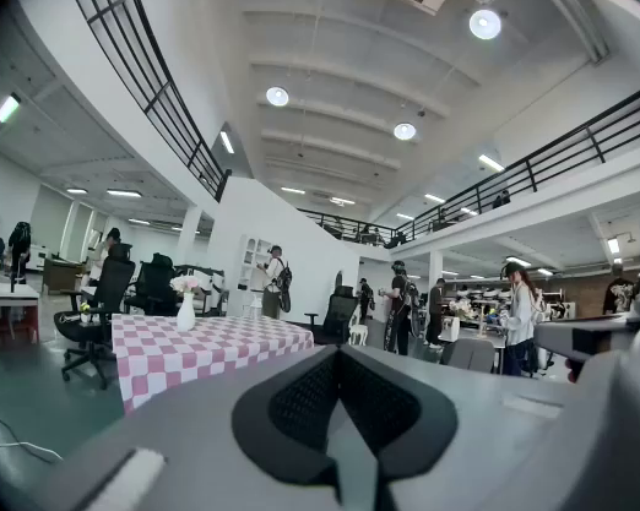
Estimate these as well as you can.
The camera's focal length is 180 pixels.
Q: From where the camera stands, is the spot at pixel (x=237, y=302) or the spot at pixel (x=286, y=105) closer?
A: I'd say the spot at pixel (x=237, y=302).
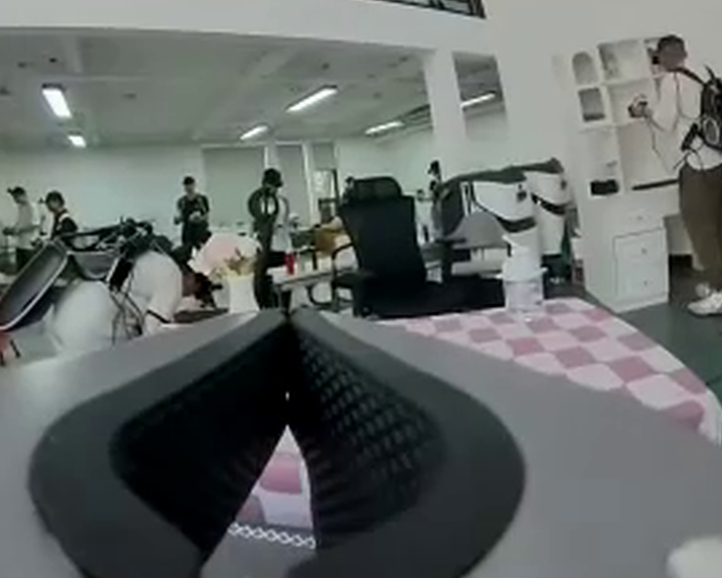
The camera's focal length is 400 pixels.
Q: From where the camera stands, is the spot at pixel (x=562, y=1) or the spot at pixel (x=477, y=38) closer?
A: I'd say the spot at pixel (x=562, y=1).
